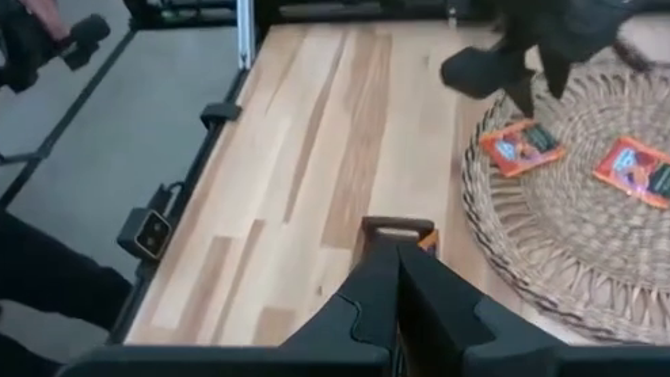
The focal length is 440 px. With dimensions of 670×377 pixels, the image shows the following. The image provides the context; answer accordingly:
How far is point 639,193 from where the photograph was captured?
0.440 metres

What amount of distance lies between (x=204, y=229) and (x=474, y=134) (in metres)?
0.344

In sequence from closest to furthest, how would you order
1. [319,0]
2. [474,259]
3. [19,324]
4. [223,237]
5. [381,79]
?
[474,259] → [223,237] → [381,79] → [319,0] → [19,324]

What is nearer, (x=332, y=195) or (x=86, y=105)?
(x=332, y=195)

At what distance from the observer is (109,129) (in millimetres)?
1995

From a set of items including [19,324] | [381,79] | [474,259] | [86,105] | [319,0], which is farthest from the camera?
[86,105]

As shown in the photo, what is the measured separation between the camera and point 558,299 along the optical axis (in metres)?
0.401

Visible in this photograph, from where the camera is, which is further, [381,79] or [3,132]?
[3,132]

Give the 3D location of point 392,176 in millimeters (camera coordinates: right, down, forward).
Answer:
(69, -14, 523)

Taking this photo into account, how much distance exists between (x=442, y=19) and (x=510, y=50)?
0.305 metres

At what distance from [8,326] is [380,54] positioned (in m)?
1.641

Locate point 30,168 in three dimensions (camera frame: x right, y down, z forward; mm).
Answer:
(-1312, -86, 1937)

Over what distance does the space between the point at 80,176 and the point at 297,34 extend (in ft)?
4.988

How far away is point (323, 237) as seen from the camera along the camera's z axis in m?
0.494

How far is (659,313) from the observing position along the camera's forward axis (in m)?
0.377

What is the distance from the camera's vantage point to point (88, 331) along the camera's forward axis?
1.484 meters

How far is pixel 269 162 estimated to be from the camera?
1.889ft

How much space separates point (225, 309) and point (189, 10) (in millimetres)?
586

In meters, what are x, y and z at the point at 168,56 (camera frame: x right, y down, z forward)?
(-0.829, -0.663, 2.221)

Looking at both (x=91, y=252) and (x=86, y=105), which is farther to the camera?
(x=86, y=105)

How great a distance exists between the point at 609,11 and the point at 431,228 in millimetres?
229

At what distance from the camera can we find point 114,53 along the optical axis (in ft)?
7.650

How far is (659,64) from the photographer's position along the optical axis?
1.758ft
